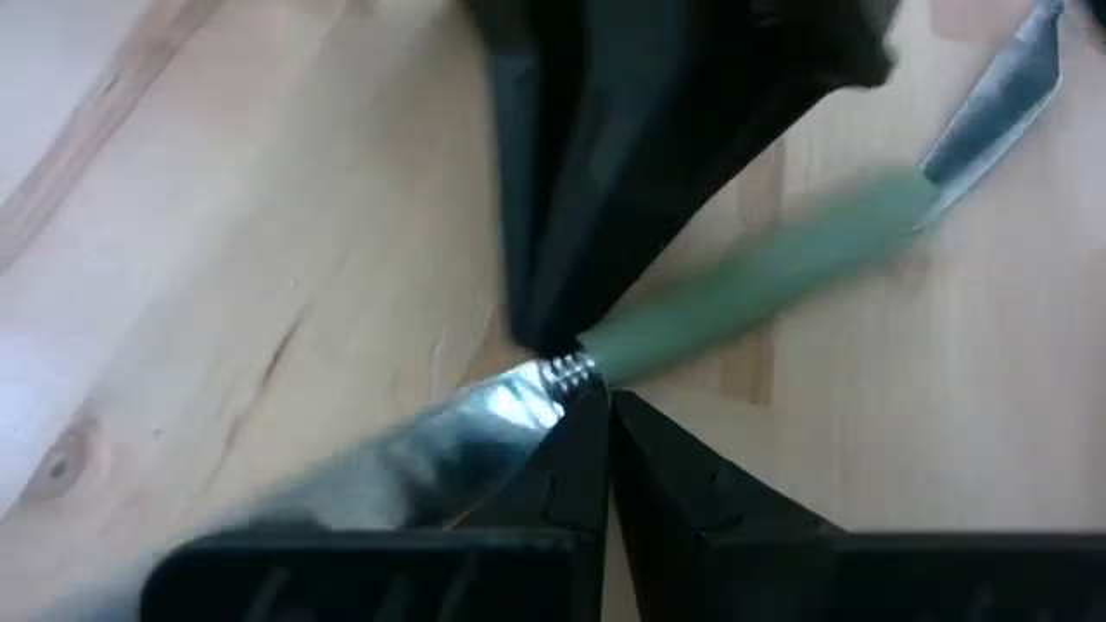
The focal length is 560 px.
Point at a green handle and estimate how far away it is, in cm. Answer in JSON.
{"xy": [861, 227], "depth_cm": 11.7}
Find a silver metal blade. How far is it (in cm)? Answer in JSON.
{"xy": [1015, 87], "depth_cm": 12.7}
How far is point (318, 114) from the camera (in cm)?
11.1
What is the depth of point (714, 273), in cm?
11.6
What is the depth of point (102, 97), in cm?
11.1
